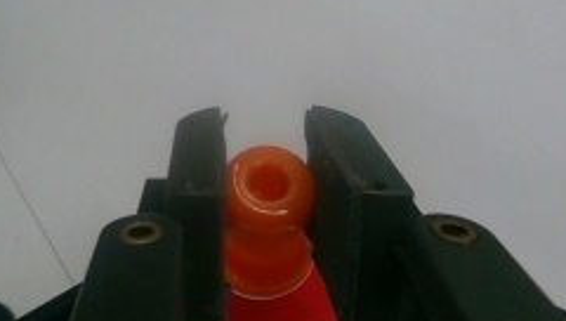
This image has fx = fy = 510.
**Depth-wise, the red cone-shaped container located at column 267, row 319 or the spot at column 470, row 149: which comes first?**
the red cone-shaped container located at column 267, row 319

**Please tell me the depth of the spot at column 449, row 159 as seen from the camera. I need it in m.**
0.190 m

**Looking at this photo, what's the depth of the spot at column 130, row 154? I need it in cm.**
18.7 cm

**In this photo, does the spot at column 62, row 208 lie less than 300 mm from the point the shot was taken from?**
yes

